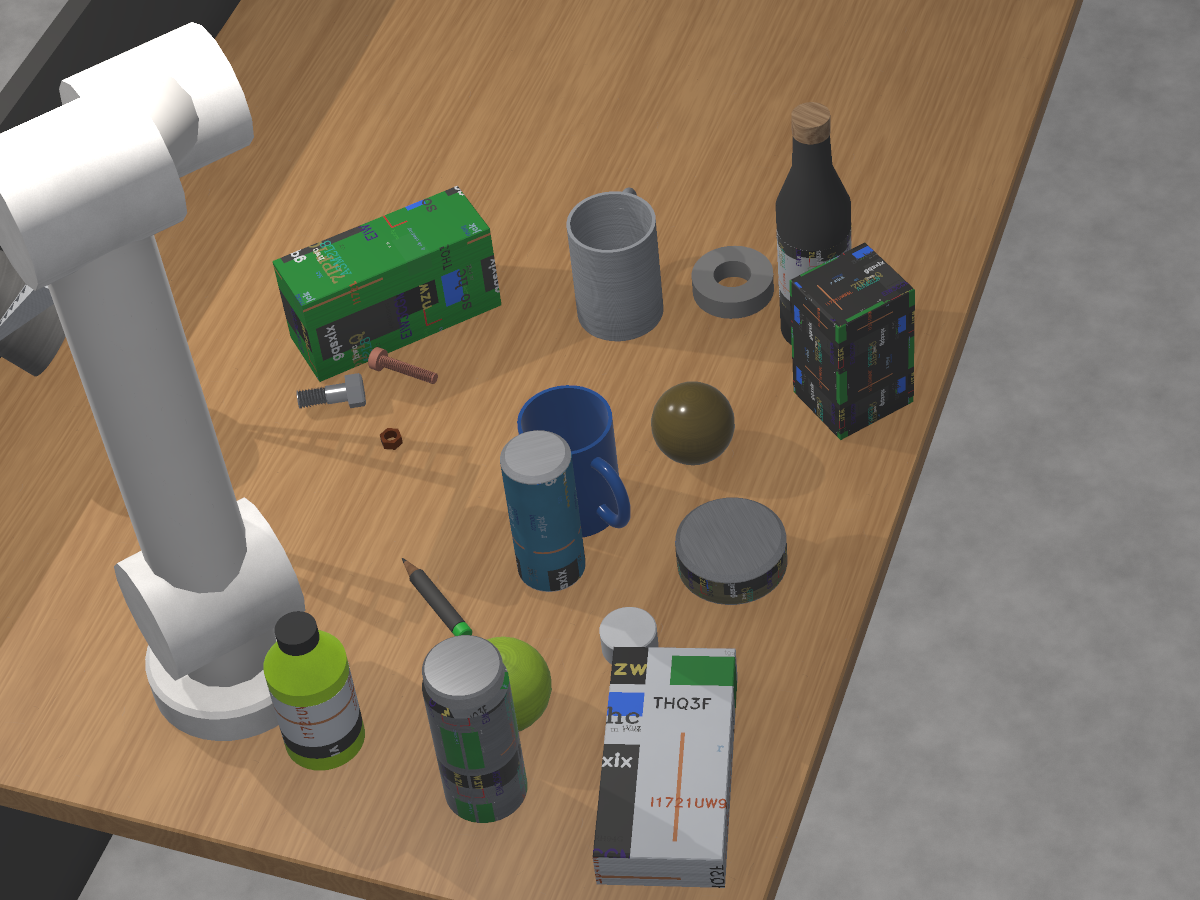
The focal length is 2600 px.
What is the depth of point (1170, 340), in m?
2.961
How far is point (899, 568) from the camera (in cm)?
276.9
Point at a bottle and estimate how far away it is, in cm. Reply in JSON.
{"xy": [313, 694], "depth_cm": 183.8}
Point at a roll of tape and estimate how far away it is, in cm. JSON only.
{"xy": [737, 296], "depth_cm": 217.4}
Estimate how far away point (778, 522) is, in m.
1.983
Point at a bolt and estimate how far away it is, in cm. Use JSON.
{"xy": [335, 393], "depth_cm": 213.7}
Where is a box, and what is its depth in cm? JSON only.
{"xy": [666, 768], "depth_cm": 183.7}
